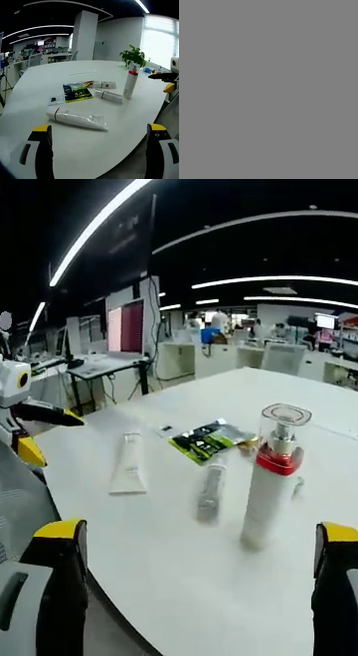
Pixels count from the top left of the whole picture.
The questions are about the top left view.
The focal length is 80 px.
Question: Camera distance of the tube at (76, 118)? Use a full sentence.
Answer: The estimated depth of the tube at (76, 118) from the camera is 8.3 inches.

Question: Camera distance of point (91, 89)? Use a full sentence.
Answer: The estimated depth of point (91, 89) from the camera is 15.9 inches.

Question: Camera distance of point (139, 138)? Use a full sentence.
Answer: The estimated depth of point (139, 138) from the camera is 6.4 inches.

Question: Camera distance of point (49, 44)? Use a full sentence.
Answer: The estimated depth of point (49, 44) from the camera is 185.9 inches.

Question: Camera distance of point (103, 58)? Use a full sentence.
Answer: The estimated depth of point (103, 58) from the camera is 138.4 inches.

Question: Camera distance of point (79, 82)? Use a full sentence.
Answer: The estimated depth of point (79, 82) from the camera is 18.2 inches.

